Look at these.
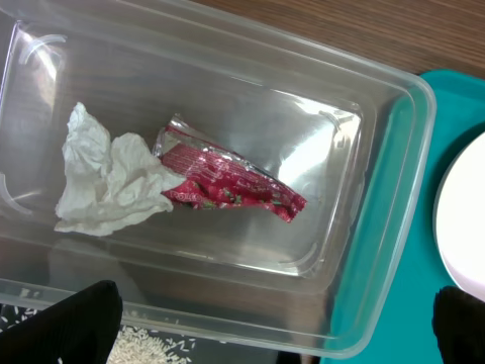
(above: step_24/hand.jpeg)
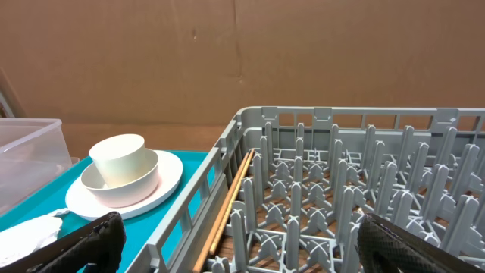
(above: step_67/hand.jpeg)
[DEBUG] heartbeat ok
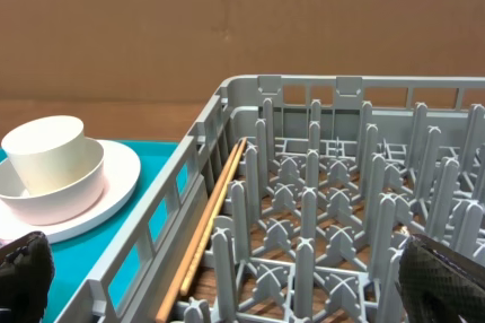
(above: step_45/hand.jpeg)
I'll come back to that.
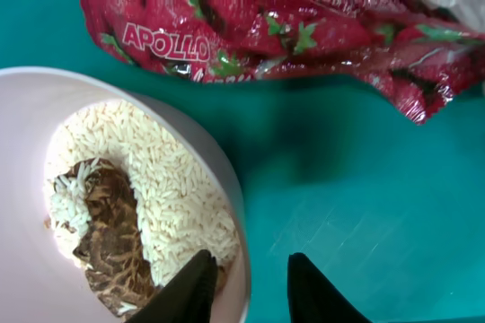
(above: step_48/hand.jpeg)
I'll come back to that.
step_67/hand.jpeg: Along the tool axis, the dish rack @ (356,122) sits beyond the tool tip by 346mm.
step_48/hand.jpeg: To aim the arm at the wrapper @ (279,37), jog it 8mm to the right and 68mm up.
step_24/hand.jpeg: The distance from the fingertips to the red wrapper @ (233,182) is 171mm.
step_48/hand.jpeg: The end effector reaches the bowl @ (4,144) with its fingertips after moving 101mm to the left, 27mm up and 38mm forward.
